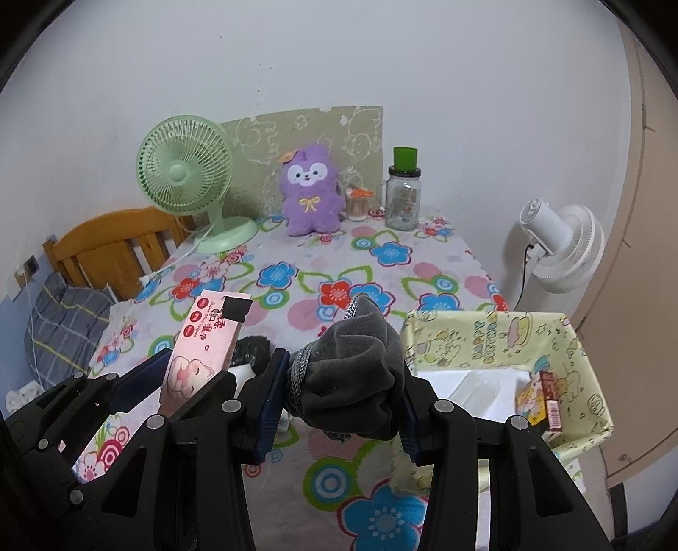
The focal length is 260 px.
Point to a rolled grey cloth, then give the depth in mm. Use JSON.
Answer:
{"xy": [360, 365], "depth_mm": 83}

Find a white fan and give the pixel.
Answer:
(559, 242)

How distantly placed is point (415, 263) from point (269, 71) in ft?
1.87

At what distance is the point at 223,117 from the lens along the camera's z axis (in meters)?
0.51

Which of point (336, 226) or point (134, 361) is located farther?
point (336, 226)

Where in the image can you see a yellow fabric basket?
(564, 343)

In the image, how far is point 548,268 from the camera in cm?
56.4

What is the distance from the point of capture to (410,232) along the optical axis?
567 millimetres

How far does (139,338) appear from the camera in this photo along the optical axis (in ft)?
1.15

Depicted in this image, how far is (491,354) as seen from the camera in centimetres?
24.8

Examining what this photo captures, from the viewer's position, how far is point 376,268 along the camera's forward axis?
0.47 meters

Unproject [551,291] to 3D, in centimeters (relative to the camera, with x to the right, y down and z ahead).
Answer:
(63.0, 0.2, 57.9)

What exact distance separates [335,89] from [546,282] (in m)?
0.76

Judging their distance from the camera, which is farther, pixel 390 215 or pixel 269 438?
pixel 390 215

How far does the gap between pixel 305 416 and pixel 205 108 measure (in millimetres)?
733

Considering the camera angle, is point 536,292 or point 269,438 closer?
point 269,438

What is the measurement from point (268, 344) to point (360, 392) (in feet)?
0.82

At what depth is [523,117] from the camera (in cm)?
47.6

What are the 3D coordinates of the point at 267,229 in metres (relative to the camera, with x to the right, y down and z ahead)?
(-0.175, -0.154, 0.626)

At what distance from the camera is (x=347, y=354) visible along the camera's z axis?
91 mm
